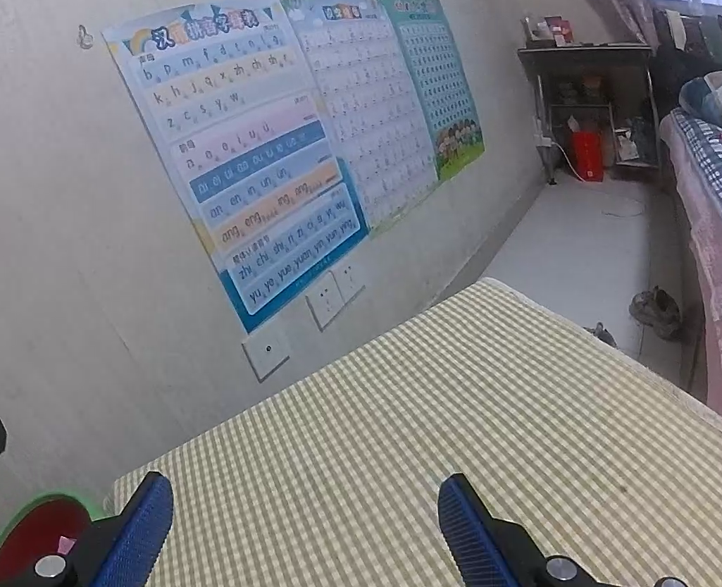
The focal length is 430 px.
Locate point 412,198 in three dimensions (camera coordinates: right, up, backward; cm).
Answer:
(13.8, 25.3, -112.3)

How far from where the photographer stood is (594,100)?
192.9 centimetres

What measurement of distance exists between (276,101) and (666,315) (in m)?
1.052

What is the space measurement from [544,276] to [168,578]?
139.7 centimetres

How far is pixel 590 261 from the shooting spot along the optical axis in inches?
54.88

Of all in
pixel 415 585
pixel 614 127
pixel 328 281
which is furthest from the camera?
pixel 614 127

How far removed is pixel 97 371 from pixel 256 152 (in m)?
0.453

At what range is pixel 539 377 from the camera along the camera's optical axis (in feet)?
1.282

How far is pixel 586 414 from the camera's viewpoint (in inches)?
13.25

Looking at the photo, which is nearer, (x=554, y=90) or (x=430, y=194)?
(x=430, y=194)

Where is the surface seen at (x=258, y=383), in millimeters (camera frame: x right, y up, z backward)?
(-188, -165, -772)

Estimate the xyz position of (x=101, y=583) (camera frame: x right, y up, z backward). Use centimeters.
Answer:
(-4.8, -5.3, -5.6)

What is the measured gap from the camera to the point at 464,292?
21.72 inches

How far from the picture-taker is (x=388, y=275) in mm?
1061

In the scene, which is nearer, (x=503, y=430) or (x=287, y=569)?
(x=287, y=569)

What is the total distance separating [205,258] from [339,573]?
53.2 centimetres

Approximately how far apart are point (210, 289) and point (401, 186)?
1.941 feet

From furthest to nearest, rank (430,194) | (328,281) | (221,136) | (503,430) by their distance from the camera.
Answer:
(430,194) → (328,281) → (221,136) → (503,430)

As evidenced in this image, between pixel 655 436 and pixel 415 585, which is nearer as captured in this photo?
pixel 415 585

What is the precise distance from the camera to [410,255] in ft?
3.705

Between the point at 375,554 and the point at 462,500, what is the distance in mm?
231

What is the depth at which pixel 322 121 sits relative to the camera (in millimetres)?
847

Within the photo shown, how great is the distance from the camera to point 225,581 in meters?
0.276
